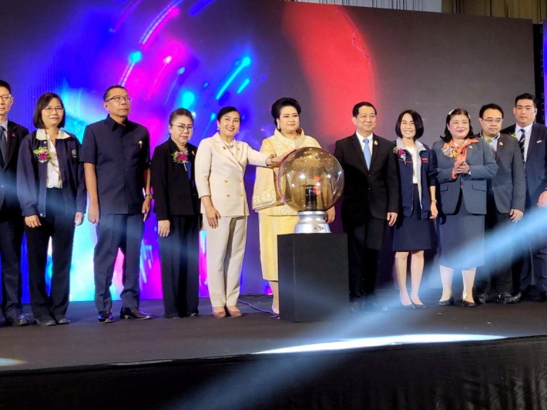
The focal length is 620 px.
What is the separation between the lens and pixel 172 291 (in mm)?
4262

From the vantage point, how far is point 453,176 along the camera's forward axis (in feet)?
14.7

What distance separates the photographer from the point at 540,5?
7.76m

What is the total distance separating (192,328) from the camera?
3.50m

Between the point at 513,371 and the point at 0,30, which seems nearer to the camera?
the point at 513,371

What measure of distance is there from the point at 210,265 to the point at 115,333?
1.05 m

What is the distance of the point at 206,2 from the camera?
582 centimetres

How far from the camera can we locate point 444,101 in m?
6.48

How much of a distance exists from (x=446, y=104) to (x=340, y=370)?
15.7 feet

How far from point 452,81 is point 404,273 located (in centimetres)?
286

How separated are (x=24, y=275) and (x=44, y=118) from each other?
1.86 m

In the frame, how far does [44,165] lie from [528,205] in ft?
12.0

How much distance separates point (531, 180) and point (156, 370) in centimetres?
381

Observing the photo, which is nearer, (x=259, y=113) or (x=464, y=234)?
(x=464, y=234)

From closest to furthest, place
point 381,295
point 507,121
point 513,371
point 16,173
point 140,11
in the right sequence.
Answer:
point 513,371 → point 16,173 → point 381,295 → point 140,11 → point 507,121

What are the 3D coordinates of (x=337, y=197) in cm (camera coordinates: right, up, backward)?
(41, 5, -397)

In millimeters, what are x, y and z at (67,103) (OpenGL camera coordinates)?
(-1819, 900, -5445)

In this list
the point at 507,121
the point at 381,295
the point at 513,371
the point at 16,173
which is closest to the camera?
the point at 513,371

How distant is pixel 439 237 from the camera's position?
4.69m

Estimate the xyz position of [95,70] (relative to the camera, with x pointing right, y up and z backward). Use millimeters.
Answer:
(-1598, 1202, -5523)

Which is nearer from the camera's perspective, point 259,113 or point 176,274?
point 176,274

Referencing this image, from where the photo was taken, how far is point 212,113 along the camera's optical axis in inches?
227

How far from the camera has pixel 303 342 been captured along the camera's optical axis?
2.79 m
